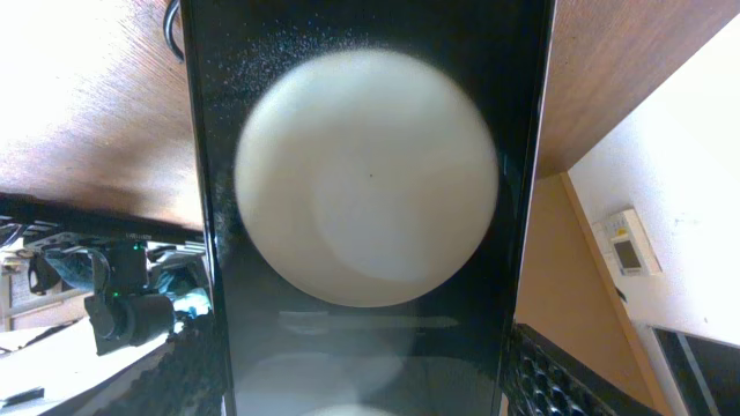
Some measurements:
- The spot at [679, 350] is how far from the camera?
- Close to 27.4 in.
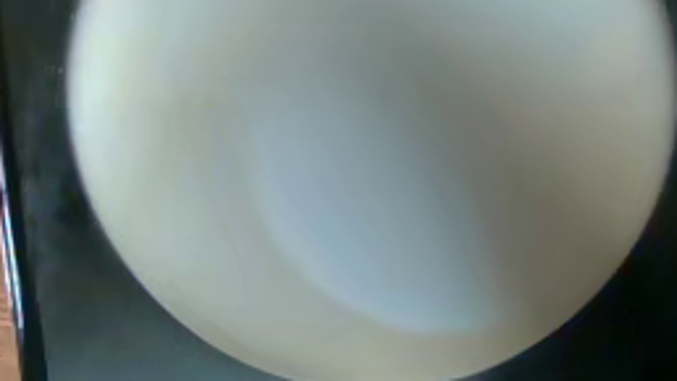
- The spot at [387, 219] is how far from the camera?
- Close to 3.1 in.
